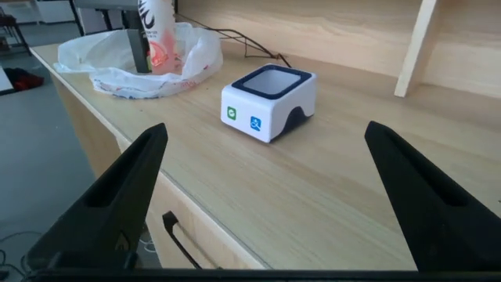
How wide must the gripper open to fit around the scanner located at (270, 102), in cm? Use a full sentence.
The span of the scanner located at (270, 102) from edge to edge is 13 centimetres.
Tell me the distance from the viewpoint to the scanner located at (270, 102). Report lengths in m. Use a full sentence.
Along the camera's viewing axis, the scanner located at (270, 102) is 0.31 metres out.
